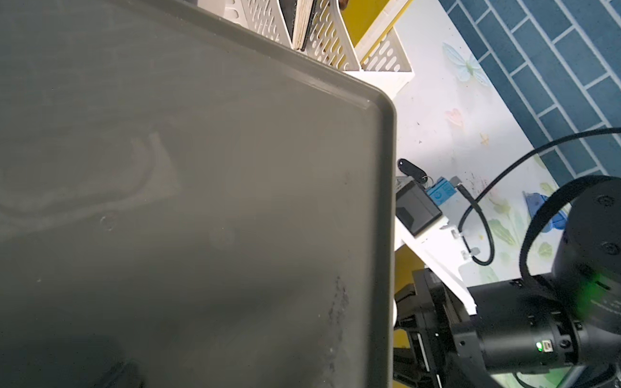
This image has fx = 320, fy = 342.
Identify the one closer to the camera: the point at (422,54) or the point at (121,329).
The point at (121,329)
Compute the depth of the point at (510,229) in camera coordinates.
51.5 cm
What's the camera depth reading for the point at (440,33)?
63.4 cm
Kindly provide the distance between the point at (3,287) and the point at (422,54).
63.5 cm
